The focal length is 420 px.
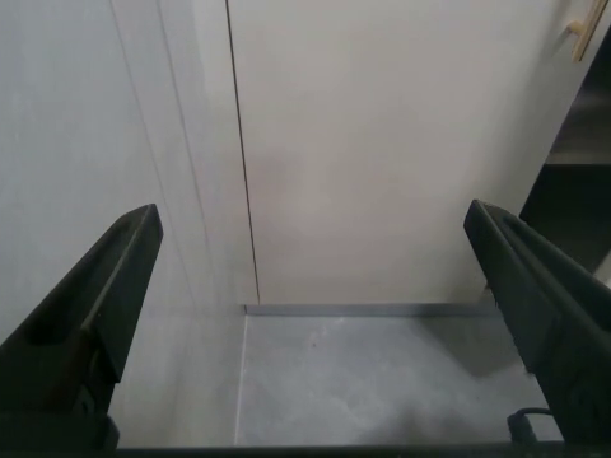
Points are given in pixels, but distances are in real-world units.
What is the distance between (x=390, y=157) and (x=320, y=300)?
12.51 inches

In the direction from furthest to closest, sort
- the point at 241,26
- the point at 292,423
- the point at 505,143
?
the point at 292,423, the point at 505,143, the point at 241,26

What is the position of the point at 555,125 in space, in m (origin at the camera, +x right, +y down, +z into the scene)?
(0.301, -0.125, 0.512)

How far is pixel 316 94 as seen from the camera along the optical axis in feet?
1.518

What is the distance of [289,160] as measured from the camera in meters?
0.525

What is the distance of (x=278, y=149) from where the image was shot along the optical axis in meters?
0.512

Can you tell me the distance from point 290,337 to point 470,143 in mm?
484

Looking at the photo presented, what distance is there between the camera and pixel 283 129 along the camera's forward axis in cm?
49.1

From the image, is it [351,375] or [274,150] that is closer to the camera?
[274,150]

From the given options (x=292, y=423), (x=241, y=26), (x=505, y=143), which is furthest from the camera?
(x=292, y=423)

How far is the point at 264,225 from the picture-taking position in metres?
0.604

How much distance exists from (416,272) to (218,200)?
36.3cm

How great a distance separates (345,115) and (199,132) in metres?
0.171

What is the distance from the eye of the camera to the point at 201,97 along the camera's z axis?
42.6 cm

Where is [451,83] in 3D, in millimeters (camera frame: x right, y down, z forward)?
(160, -161, 465)

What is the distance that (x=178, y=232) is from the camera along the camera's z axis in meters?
0.361

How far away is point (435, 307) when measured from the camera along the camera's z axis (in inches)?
34.23

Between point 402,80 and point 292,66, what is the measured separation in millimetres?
122

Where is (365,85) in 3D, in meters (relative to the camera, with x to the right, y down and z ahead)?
(0.066, -0.157, 0.460)

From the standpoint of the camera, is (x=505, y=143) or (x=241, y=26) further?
(x=505, y=143)

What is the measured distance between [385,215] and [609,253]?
1.259 ft

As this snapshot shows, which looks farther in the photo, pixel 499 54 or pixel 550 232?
pixel 550 232

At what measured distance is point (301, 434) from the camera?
0.681 meters
